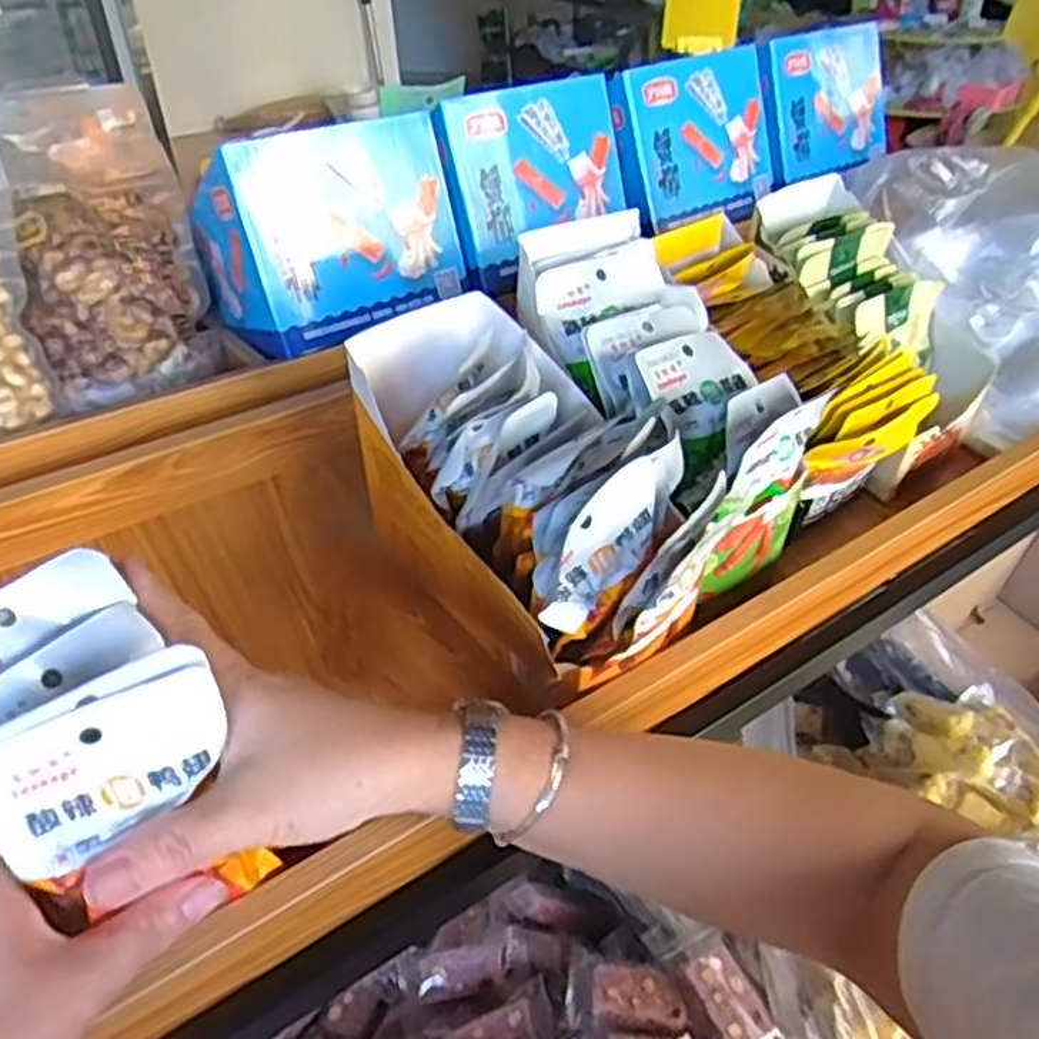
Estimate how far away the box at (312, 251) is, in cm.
67.9
